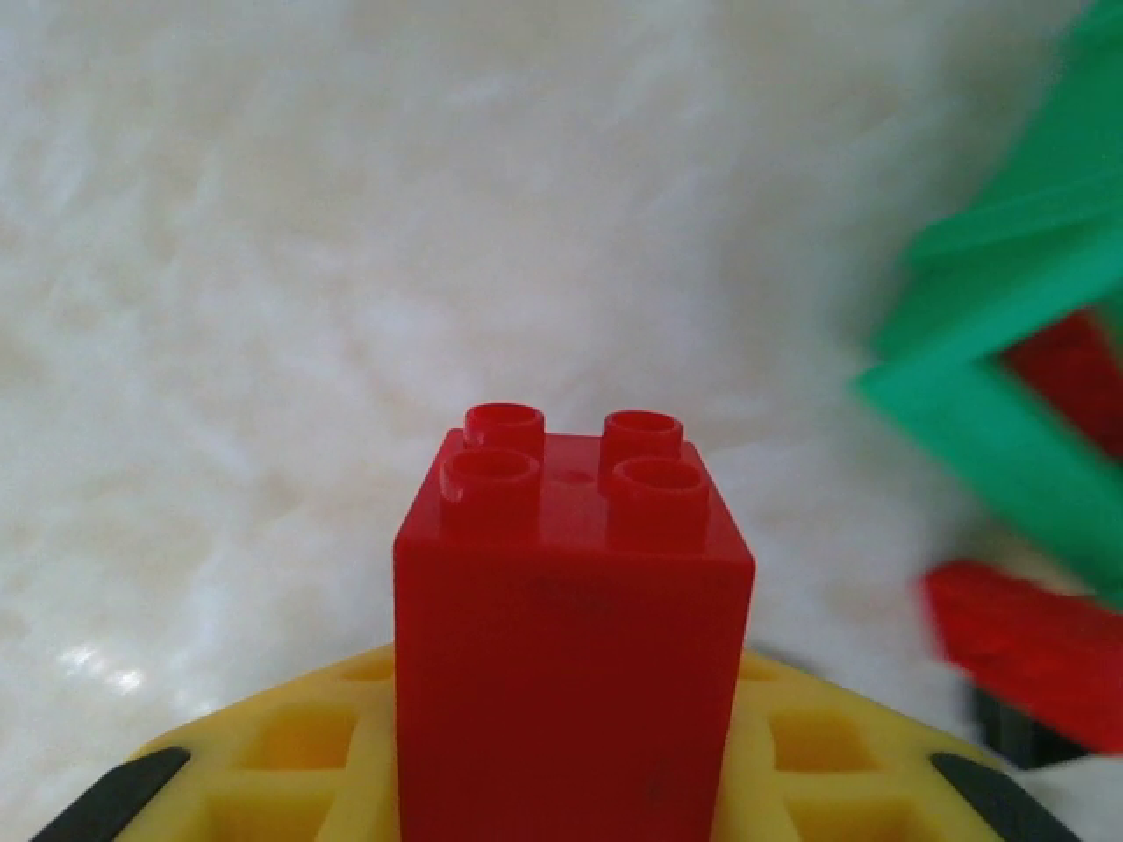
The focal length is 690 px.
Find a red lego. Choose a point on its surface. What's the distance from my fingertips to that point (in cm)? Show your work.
Where the fingertips would meet: at (555, 678), depth ≈ 9.4 cm
Red lego: at (574, 569), depth ≈ 5.6 cm
Ahead = object depth − fingertip depth = 5.6 − 9.4 = -3.8 cm
Right of the fingertips ≈ 0.1 cm
Down from the fingertips ≈ -2.3 cm
Distance = √(ahead² + right² + down²) = √((-3.8)² + 0.1² + (-2.3)²) = 4.4 cm
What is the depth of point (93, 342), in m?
0.178
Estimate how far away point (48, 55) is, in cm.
17.0
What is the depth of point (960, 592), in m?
0.215
